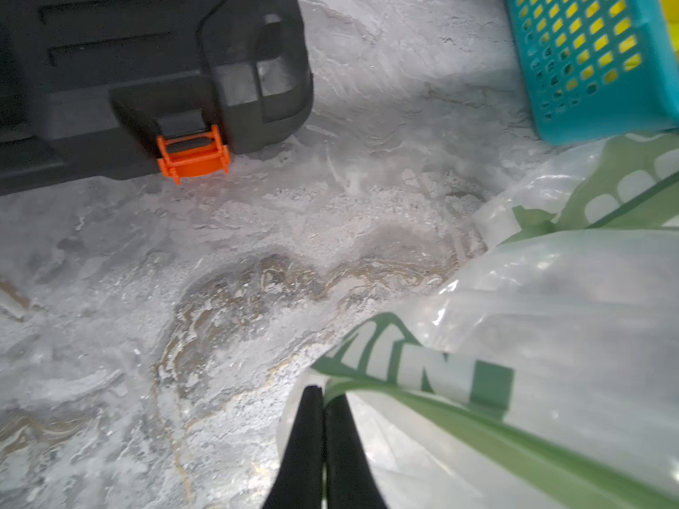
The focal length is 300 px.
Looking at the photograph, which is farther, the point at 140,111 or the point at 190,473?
the point at 190,473

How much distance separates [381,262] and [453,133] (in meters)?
0.118

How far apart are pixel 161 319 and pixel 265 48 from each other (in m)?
0.158

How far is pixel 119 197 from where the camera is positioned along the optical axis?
0.591 ft

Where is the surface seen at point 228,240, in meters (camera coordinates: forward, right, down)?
(0.195, -0.075, -0.009)

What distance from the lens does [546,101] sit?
238 mm

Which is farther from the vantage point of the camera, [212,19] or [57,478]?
[57,478]

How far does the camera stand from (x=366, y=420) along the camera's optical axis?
0.708 ft

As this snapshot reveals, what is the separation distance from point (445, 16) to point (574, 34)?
0.321 feet

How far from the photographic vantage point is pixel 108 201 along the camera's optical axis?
178mm

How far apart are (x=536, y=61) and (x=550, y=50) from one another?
1.6cm

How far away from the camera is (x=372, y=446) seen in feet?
0.709

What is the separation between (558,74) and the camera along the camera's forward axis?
21.9 centimetres

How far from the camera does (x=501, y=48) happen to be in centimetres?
25.8

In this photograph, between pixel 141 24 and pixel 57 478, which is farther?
pixel 57 478

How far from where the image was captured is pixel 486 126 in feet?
0.823

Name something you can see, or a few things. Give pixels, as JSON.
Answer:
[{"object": "zip-top bag", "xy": [597, 329]}]

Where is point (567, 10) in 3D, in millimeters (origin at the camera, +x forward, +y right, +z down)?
(200, 155, -156)
